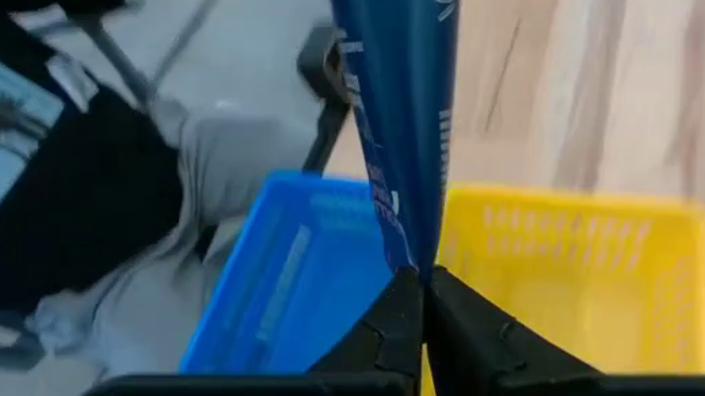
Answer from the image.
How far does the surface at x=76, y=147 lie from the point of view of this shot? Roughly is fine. around 0.62 metres
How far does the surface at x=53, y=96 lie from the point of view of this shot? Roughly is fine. around 0.64 metres
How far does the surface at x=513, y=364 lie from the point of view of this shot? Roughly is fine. around 0.06 metres
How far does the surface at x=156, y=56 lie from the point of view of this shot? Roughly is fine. around 2.22 metres
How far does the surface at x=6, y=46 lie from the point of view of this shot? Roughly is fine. around 0.61 metres
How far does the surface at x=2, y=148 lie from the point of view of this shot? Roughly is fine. around 0.56 metres
